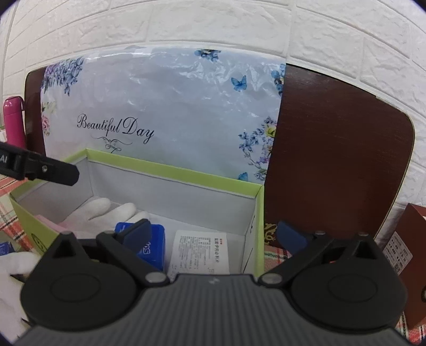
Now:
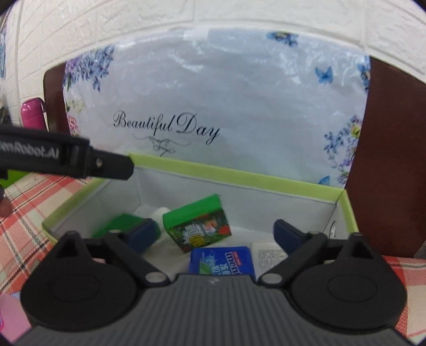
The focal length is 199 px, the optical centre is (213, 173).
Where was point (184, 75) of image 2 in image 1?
[130, 86]
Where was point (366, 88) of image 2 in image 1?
[280, 92]
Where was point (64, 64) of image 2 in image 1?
[44, 69]
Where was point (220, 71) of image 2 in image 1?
[156, 83]
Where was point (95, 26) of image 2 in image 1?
[73, 38]
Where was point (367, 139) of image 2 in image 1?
[282, 137]
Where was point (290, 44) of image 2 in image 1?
[212, 59]
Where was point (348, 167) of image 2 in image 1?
[265, 164]
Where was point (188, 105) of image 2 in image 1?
[132, 110]
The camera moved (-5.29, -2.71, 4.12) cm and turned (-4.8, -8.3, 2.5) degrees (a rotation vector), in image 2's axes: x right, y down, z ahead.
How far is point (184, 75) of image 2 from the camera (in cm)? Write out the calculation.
Match in image 1: (130, 86)
Lens distortion: too large to triangulate
Depth by eye ≈ 20.3 cm
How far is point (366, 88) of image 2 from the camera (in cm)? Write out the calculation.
Match in image 1: (280, 92)
Lens distortion: too large to triangulate
Depth by eye ≈ 13.9 cm
